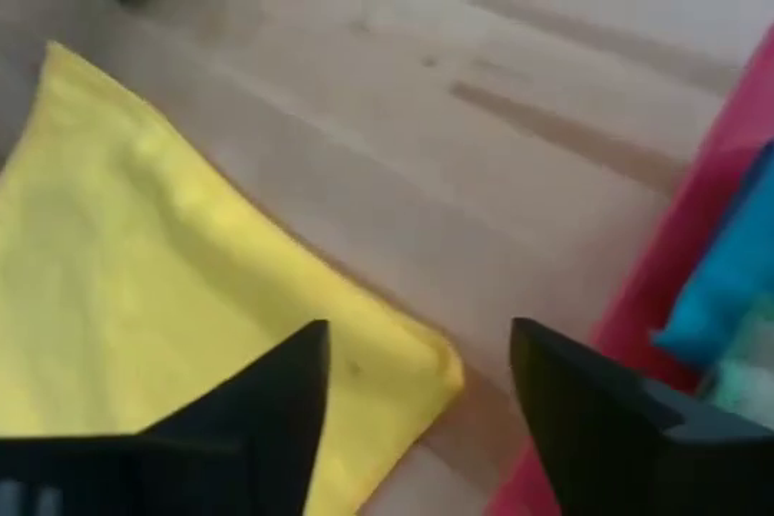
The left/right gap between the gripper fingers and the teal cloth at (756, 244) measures 108 mm to the right.
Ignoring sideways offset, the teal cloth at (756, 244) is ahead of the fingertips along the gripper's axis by 42 mm.
